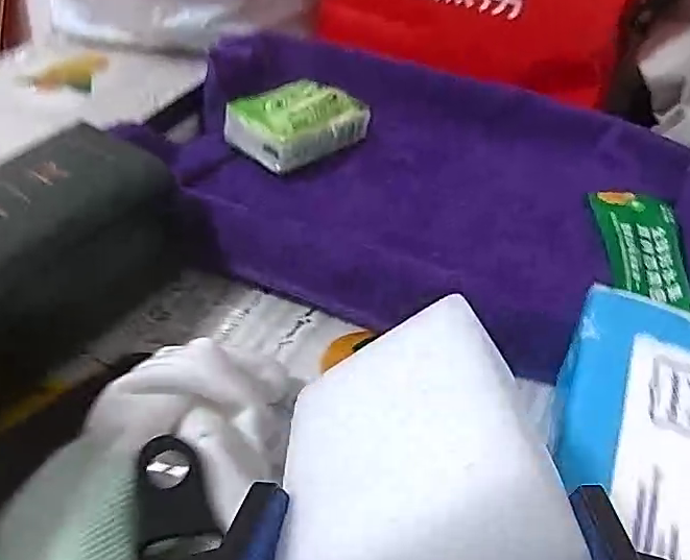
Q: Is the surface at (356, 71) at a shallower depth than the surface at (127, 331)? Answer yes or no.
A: No.
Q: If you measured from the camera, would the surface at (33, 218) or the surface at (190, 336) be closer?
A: The surface at (33, 218).
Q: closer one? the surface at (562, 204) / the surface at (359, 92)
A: The surface at (562, 204).
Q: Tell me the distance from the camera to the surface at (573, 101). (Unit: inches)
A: About 16.3in.
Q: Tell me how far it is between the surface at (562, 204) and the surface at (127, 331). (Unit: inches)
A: About 9.7in.
